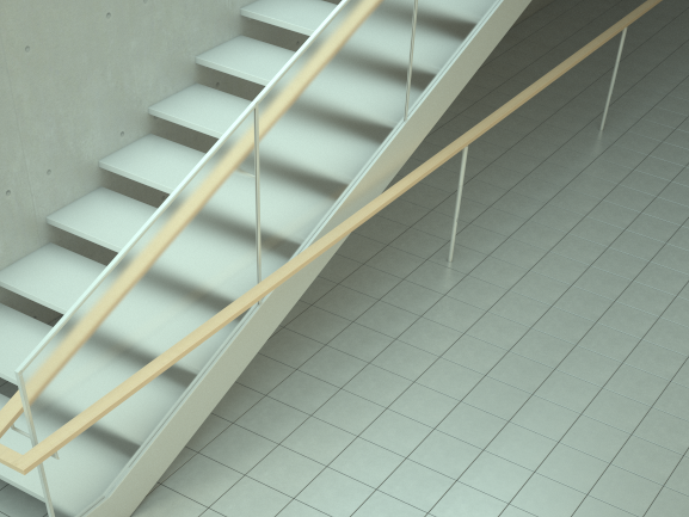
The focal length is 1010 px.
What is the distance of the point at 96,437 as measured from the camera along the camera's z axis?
15.7 ft

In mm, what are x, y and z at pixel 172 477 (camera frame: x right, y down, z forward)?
(-933, 1122, 5445)

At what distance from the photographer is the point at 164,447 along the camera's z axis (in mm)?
5260

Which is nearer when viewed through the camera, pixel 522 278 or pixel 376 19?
pixel 376 19

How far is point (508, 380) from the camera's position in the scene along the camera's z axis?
637cm

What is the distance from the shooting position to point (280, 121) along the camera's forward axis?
5.44 m

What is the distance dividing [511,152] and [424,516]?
4.48 metres

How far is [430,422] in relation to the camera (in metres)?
5.97

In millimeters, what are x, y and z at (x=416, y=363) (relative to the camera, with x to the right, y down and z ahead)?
(444, 622, 6471)

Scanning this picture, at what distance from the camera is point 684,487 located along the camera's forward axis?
557cm

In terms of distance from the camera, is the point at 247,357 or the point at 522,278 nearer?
the point at 247,357

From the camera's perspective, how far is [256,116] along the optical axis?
5.24m

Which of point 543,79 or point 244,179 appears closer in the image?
point 244,179

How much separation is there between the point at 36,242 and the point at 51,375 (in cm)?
214

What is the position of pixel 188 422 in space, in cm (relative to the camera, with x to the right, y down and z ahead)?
(-82, 82, 539)

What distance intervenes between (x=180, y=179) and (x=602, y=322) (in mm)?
2834

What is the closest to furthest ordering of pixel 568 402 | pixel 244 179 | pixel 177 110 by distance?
pixel 244 179 → pixel 568 402 → pixel 177 110

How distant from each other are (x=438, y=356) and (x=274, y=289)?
147 cm

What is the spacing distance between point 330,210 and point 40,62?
1718mm

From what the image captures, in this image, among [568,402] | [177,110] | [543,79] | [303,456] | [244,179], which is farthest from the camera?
[543,79]

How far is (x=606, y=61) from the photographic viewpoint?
10.9 metres

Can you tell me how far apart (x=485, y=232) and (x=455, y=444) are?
248cm

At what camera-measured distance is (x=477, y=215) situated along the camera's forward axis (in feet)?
26.8
